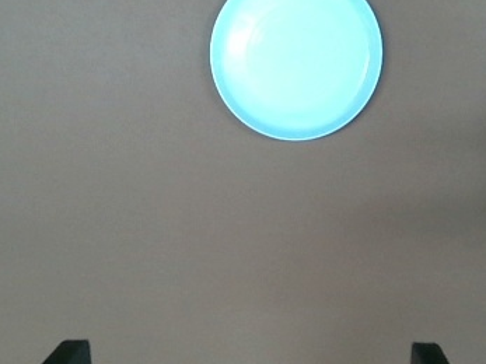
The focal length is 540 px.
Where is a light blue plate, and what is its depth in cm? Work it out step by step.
Location: (297, 42)
Endpoints: (210, 52), (381, 52)
Apparent size = 381 - 210 = 171 px
Actual size ~ 18.5 cm
Distance = focal length * actual size / apparent size = 540 * 18.5 / 171 = 58.4 cm
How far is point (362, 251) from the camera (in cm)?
63.8
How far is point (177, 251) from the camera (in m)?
0.650
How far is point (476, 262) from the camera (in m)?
0.632
